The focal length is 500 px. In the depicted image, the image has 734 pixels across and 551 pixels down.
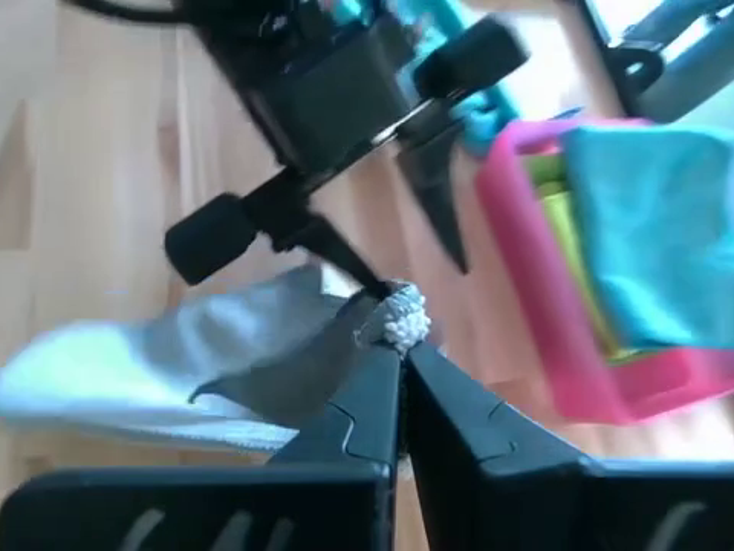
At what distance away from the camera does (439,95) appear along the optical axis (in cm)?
22.3

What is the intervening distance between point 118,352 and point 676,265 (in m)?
0.428

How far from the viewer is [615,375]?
0.432m

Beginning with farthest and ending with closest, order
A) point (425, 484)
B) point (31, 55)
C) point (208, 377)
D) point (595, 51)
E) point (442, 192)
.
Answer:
point (595, 51) > point (31, 55) > point (208, 377) > point (442, 192) > point (425, 484)

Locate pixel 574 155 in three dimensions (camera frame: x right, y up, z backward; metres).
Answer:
(0.176, 0.102, -0.427)

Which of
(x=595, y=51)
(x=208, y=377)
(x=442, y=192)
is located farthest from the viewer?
(x=595, y=51)

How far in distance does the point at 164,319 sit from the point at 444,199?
19.5 cm

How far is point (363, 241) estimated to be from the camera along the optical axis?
0.404 meters

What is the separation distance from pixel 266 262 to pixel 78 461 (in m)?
0.172

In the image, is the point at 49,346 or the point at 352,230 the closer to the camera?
the point at 49,346

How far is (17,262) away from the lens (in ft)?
1.001

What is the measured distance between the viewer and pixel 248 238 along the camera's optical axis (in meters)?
0.240

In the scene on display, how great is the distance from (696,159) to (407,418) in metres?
0.455

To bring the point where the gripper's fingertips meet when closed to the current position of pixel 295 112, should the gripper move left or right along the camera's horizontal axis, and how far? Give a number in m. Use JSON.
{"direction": "left", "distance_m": 0.036}

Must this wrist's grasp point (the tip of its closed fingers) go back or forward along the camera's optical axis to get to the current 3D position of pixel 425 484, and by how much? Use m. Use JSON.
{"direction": "back", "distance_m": 0.025}

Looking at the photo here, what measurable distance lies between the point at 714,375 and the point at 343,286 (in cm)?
37.6

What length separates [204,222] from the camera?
0.232 m

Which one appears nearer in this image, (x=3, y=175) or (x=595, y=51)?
(x=3, y=175)

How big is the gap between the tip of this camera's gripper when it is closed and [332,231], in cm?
14.4

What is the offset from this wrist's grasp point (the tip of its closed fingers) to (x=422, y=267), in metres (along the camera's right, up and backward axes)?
(0.039, 0.026, -0.304)

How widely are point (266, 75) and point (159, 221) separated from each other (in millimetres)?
193

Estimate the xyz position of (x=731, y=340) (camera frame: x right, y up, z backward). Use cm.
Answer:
(30.1, -5.4, -41.5)

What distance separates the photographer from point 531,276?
42.6 cm

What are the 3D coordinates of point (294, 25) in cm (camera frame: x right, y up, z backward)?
(-2.9, 9.9, -19.6)

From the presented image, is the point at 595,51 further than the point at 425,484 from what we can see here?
Yes

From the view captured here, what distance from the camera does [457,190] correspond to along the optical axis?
1.518 ft

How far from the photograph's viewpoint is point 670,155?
0.432 meters
